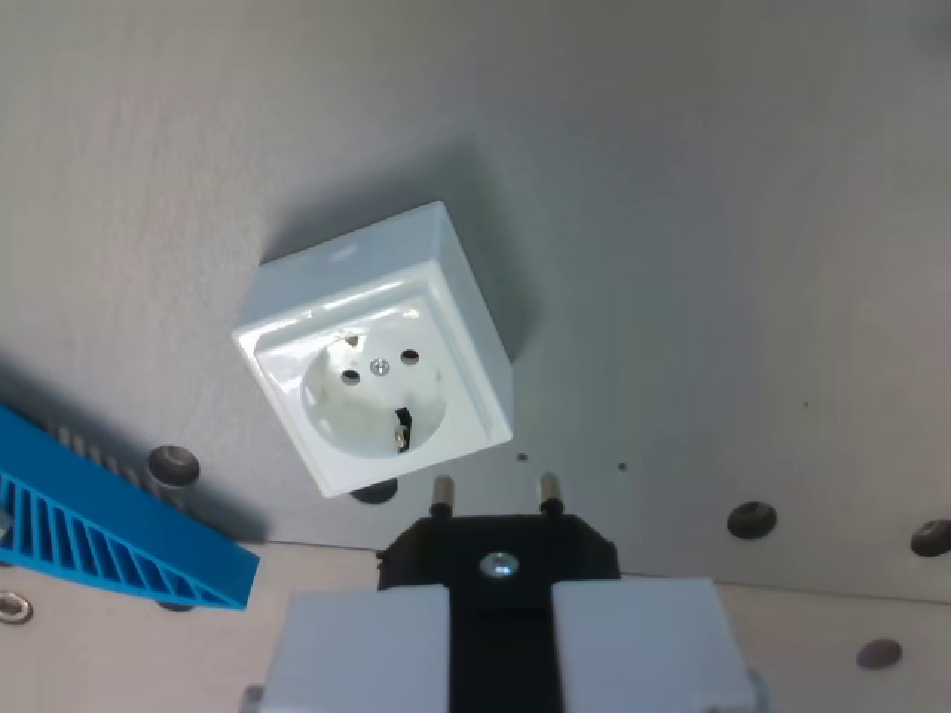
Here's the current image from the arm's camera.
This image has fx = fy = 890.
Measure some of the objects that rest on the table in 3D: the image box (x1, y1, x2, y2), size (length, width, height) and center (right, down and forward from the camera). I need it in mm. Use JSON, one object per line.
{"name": "white power socket", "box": [233, 202, 513, 496], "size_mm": [61, 60, 51], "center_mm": [-27, -5, 269]}

